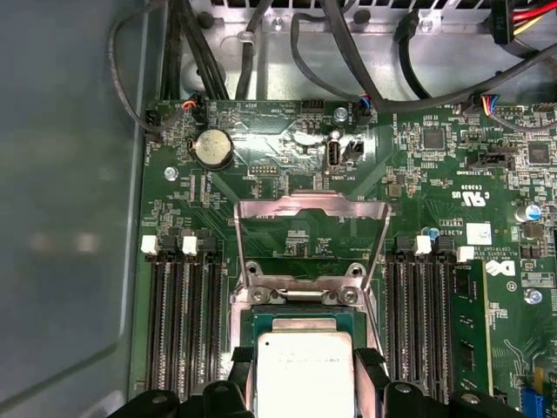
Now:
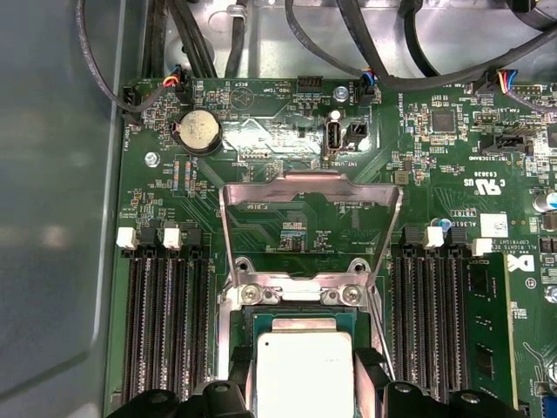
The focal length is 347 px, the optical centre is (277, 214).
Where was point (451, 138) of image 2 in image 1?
[440, 154]
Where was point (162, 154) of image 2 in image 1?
[179, 169]
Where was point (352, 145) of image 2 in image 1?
[350, 161]
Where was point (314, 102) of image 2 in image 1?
[316, 121]
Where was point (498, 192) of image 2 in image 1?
[482, 203]
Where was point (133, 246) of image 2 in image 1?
[156, 252]
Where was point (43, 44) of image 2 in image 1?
[84, 80]
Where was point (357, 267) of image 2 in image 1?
[354, 271]
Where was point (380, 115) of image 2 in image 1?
[376, 133]
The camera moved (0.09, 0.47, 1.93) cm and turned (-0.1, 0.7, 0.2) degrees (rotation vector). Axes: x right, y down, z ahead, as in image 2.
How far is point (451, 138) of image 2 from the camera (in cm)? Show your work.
Same point in image 1: (440, 154)
Lens distortion: small
Without the rotation = (440, 154) rotated by (0.1, -0.7, -0.2) degrees = (435, 153)
Disparity in x = 435 - 451 = -16 px
Pixels from centre = 435 - 277 = 158 px
Depth = (focal length * move right - pixels from centre * move ahead) / disparity = (347 * 0.09 - 158 * 1.93) / (-16) = (31.23 - 304.94) / (-16) = -273.71 / (-16) = 17.1 cm
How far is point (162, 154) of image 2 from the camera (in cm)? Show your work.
Same point in image 1: (179, 169)
Lens distortion: small
Without the rotation = (179, 169) rotated by (0.1, -0.7, -0.2) degrees = (174, 169)
Disparity in y = 169 - 154 = 15 px
Pixels from centre = 169 - 214 = -45 px
Depth = (focal length * move down - pixels from centre * move ahead) / disparity = (347 * 0.47 - (-45) * 1.93) / 15 = (163.09 - (-86.85)) / 15 = 249.94 / 15 = 16.7 cm
